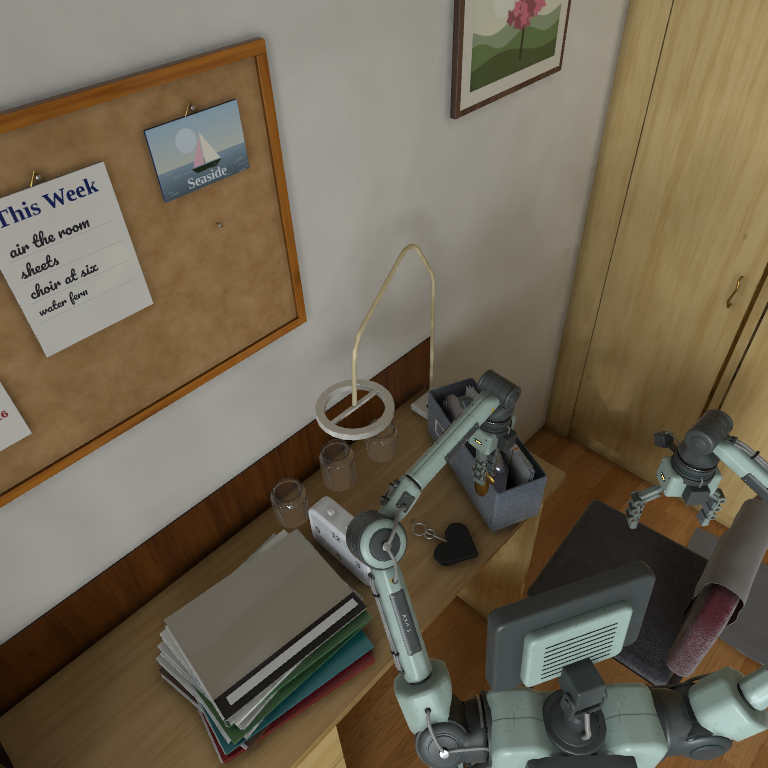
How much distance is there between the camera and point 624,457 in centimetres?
261.2

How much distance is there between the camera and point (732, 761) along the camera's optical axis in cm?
184.4

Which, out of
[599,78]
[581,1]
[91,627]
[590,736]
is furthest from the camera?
[599,78]

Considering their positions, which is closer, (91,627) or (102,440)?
(102,440)

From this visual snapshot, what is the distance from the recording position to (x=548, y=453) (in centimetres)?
272.0

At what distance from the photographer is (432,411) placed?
162.1 cm

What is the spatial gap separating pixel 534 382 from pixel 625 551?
85.2cm

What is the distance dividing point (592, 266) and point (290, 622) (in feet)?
5.263

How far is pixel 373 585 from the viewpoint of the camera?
3.387 ft

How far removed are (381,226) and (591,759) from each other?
1.068 m

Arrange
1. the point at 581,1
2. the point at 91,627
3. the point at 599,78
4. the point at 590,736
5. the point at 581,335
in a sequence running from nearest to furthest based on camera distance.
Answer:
the point at 590,736, the point at 91,627, the point at 581,1, the point at 599,78, the point at 581,335

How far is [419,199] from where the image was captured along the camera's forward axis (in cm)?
143.7

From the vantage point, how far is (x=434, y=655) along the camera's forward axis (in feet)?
6.896

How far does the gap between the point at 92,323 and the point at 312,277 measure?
0.466m

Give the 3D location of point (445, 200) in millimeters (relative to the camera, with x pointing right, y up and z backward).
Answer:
(148, 441, -1511)

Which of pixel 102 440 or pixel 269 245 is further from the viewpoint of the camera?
pixel 269 245

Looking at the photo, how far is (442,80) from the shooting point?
1.310 meters

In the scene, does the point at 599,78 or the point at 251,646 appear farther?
the point at 599,78

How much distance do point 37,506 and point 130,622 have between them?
0.407 meters

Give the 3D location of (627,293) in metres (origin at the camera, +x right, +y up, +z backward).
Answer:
(0.842, 0.313, -2.177)

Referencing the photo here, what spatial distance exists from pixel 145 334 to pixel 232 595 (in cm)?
58.1

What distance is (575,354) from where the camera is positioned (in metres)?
2.488

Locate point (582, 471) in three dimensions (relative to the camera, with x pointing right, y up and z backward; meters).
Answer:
(0.833, -0.367, -2.642)
